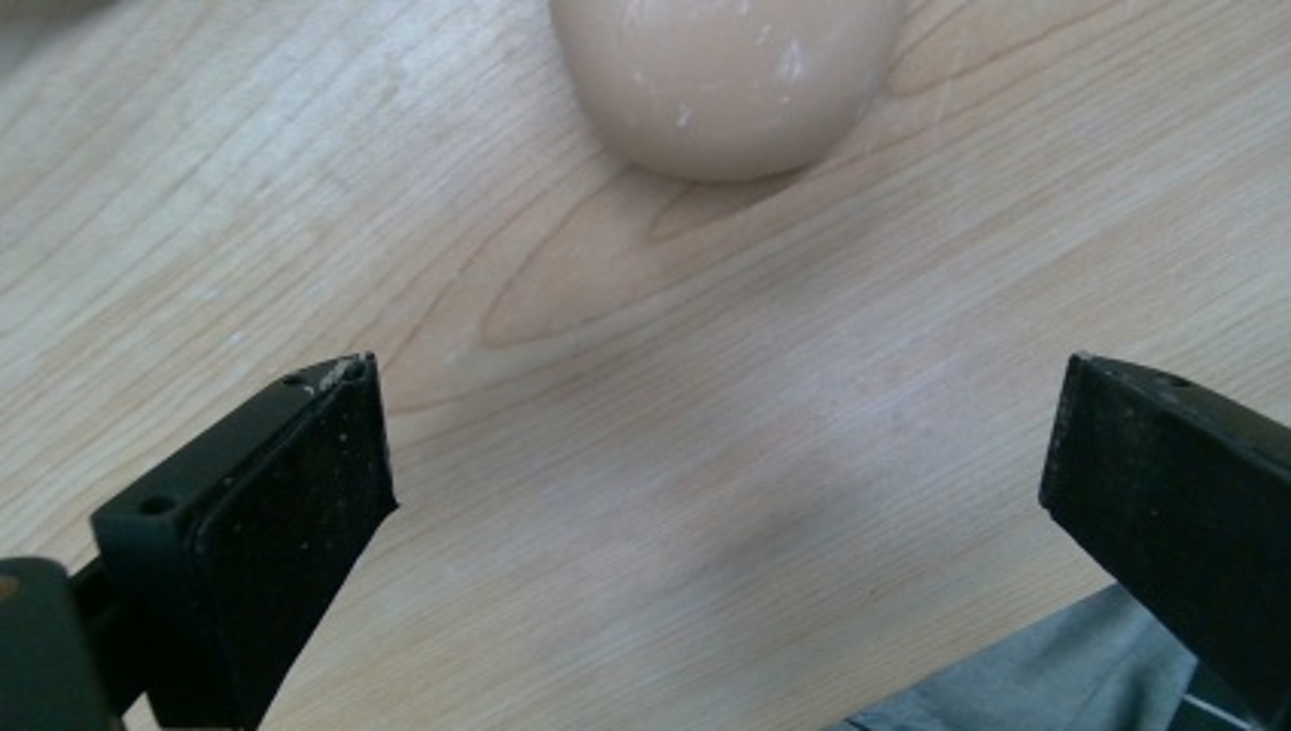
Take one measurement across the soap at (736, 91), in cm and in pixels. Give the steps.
Real span ≈ 4.7 cm
Endpoints: (576, 91), (875, 91)
Span in pixels = 875 − 576 = 299 px
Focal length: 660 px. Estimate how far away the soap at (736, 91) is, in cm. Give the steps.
Depth = focal length × real span / span in pixels = 660 × 4.7 / 299 = 10.4 cm
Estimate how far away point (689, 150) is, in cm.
10.5
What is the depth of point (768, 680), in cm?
16.1
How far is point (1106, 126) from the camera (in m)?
0.125
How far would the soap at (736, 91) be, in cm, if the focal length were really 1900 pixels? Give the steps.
Depth = focal length × real span / span in pixels = 1900 × 4.7 / 299 = 29.9 cm
